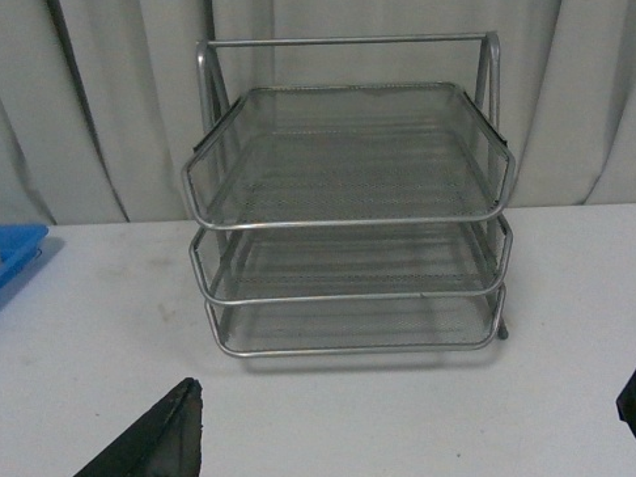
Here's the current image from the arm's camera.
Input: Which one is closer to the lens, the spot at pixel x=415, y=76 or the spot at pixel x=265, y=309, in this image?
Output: The spot at pixel x=265, y=309.
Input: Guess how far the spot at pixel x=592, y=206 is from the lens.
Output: Maybe 0.736 m.
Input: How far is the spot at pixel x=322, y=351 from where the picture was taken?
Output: 0.471 m, roughly.
